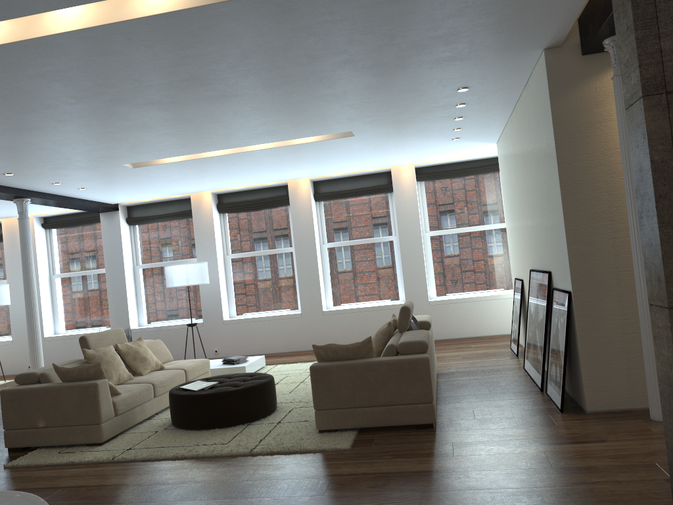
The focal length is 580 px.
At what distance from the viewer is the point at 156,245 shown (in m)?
11.2

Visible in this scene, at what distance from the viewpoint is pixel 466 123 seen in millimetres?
7239

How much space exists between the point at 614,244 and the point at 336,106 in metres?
2.89

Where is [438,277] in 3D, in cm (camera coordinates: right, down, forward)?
(179, 44, 1019)

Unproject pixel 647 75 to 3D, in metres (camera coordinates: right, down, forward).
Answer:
(1.47, -0.84, 2.76)

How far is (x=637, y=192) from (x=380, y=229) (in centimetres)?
747

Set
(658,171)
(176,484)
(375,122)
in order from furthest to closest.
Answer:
(375,122), (176,484), (658,171)

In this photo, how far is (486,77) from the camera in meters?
5.44

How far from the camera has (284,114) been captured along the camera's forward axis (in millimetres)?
5934

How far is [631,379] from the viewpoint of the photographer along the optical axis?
4.66 m

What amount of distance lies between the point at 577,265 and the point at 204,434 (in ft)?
11.5

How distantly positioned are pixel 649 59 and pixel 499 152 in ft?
19.1

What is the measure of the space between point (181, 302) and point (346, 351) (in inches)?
268

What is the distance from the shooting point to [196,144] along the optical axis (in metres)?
6.81

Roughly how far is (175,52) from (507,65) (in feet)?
9.32

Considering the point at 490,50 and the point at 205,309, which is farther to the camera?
the point at 205,309

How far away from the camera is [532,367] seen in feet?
20.1

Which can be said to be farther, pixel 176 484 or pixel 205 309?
pixel 205 309

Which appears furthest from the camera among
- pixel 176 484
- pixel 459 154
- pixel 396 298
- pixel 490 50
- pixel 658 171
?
pixel 396 298

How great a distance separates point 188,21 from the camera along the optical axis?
3623mm

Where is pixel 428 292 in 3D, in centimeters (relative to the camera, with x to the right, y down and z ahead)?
(162, 70, 1021)

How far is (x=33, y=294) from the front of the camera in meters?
8.57

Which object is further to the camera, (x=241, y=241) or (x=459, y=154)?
(x=241, y=241)
